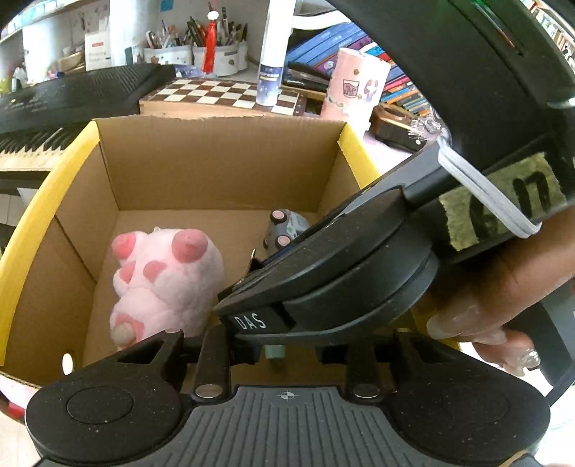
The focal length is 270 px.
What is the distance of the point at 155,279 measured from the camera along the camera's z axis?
0.492 feet

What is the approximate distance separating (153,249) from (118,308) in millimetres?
47

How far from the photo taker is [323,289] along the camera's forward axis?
0.198 feet

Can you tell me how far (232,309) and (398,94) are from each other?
0.65 m

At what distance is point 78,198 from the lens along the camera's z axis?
16.3 cm

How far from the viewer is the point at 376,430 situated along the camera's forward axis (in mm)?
46

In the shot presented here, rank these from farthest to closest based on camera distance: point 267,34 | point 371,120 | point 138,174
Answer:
1. point 371,120
2. point 267,34
3. point 138,174

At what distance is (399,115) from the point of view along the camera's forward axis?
452 millimetres

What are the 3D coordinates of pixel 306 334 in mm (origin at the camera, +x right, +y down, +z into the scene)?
(5, 23, 69)

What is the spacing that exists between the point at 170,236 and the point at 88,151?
11.8 centimetres

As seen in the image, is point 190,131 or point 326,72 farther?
point 326,72

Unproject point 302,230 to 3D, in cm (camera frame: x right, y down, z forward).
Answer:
(1.2, -1.6, 23.7)

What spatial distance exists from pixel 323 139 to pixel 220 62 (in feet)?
1.66

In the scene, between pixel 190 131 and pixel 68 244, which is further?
pixel 190 131

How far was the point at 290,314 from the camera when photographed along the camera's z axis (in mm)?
70

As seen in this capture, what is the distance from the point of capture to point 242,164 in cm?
24.4

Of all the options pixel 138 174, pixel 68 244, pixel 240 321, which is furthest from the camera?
pixel 138 174

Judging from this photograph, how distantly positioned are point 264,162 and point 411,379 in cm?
22.4

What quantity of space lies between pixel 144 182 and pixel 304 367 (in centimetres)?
23.1

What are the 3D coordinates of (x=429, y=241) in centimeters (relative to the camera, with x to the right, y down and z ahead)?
(3.5, -0.2, 6.0)

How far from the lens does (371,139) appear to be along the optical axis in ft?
1.56

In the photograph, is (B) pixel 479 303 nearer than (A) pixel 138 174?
Yes

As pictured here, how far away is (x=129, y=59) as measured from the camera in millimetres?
479
